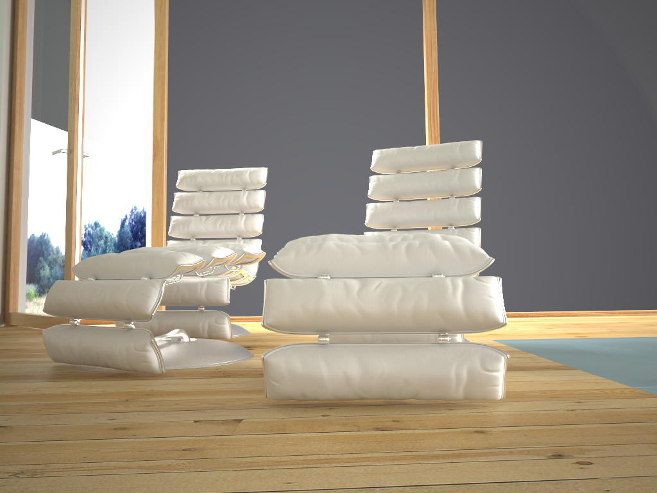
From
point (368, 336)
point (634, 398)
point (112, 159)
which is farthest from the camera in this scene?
point (112, 159)

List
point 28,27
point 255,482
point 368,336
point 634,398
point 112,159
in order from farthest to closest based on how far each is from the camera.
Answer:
point 112,159 > point 28,27 > point 368,336 > point 634,398 > point 255,482

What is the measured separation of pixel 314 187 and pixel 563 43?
208 cm

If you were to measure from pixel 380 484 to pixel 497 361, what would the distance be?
21.5 inches

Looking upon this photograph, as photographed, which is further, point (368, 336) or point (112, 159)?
point (112, 159)

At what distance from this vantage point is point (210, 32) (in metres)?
3.94

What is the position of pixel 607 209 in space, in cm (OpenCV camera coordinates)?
(196, -14, 401)

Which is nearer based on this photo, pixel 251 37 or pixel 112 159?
pixel 251 37

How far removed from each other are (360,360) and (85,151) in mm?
26434

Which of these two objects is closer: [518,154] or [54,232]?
[54,232]

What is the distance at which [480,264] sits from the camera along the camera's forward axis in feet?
4.65

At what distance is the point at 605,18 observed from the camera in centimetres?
412

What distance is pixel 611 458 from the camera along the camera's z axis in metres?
0.94

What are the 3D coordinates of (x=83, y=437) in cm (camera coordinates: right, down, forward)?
(-47, 40, 110)

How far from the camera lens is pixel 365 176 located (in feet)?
12.9

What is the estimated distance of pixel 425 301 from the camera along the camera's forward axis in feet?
4.25

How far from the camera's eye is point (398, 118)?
13.0 feet

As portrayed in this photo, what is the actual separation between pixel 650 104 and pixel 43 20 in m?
4.15

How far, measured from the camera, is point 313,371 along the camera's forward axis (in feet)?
4.24

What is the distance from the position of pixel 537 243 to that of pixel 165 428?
10.9ft

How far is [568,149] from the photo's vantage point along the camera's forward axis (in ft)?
13.2

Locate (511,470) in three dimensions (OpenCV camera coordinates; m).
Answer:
(0.29, 0.38, 0.89)

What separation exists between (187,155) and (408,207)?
1.78m
